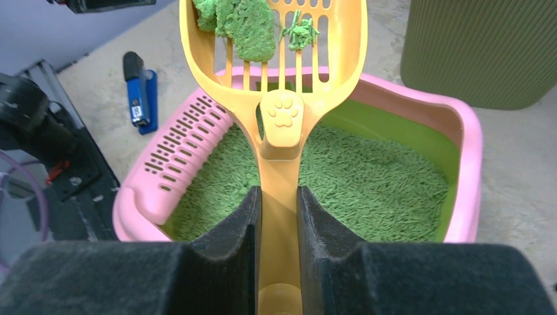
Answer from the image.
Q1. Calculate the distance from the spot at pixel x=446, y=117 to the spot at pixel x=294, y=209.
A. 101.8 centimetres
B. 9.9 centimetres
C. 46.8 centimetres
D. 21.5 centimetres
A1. D

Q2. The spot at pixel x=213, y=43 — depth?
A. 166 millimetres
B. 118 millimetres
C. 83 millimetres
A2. A

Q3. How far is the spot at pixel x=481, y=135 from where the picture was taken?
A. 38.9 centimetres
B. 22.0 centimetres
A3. B

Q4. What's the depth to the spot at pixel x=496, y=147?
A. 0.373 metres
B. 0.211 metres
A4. A

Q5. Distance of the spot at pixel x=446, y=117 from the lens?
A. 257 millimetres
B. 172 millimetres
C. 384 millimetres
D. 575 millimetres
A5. A

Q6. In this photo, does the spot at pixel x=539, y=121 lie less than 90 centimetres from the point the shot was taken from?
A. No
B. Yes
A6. B

